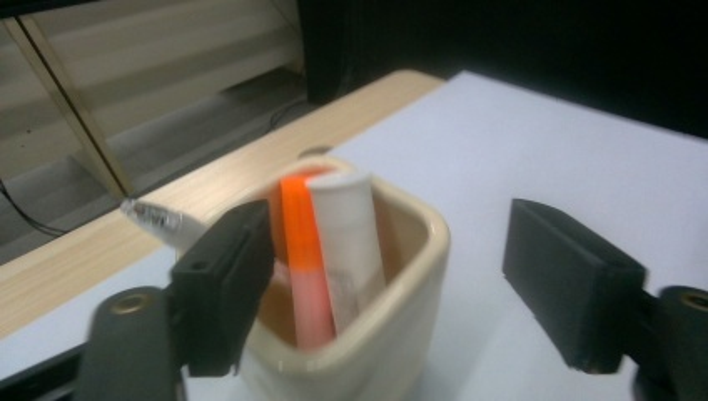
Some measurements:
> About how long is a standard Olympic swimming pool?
50 metres
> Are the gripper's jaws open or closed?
The gripper's jaws are open.
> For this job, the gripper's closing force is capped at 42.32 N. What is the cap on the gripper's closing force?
42.32 N
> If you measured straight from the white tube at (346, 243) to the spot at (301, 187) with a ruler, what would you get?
3.1 cm
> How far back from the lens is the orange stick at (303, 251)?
14.8 cm
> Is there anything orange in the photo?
Yes, there is something orange in the photo.
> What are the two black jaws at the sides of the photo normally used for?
gripping objects
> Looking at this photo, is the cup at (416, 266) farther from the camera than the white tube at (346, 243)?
no
